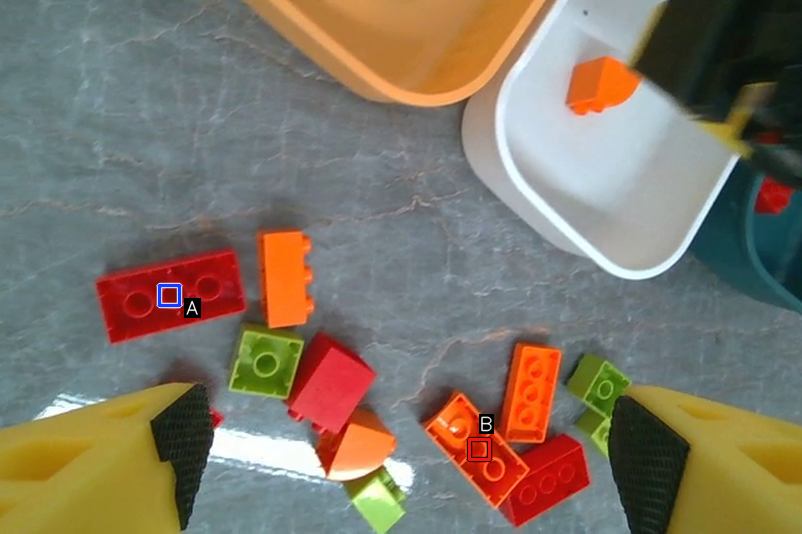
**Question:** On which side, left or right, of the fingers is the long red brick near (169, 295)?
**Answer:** left

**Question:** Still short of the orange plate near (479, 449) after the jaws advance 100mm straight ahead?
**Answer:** Yes.

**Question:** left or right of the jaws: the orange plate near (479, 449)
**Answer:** right

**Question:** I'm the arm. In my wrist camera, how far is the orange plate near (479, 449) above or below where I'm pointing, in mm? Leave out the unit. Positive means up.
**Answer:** -198

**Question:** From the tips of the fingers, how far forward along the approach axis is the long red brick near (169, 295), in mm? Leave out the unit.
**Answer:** 141

